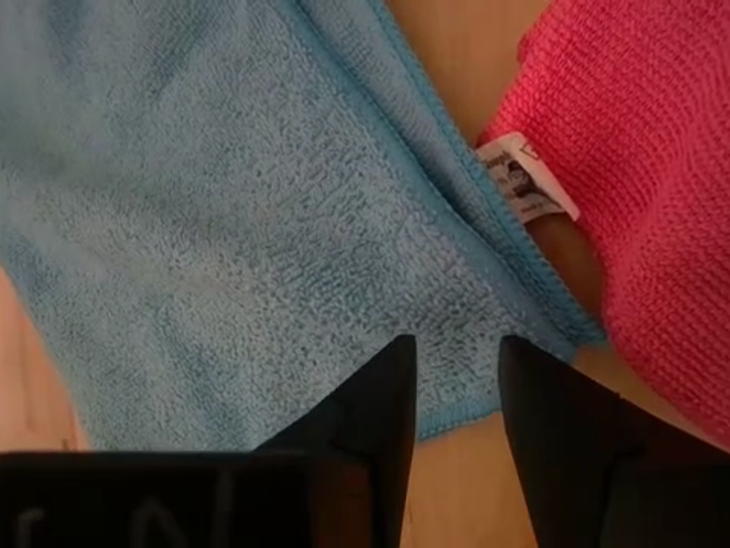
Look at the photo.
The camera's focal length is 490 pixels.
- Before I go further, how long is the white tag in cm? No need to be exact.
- 2 centimetres
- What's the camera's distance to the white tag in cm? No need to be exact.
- 12 centimetres
